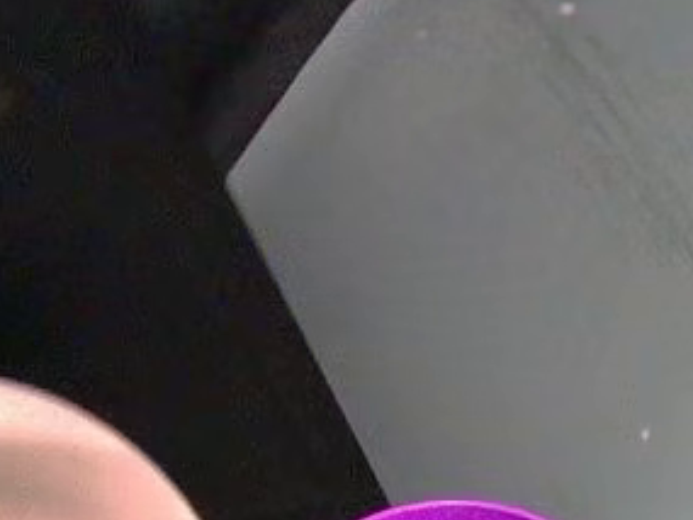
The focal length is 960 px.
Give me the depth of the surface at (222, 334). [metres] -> 0.49 metres
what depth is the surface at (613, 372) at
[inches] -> 29 inches
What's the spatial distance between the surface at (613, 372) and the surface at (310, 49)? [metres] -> 0.37 metres
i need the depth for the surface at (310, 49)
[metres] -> 0.83 metres
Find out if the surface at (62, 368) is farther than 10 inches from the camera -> yes
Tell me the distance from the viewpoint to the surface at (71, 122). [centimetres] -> 52 centimetres
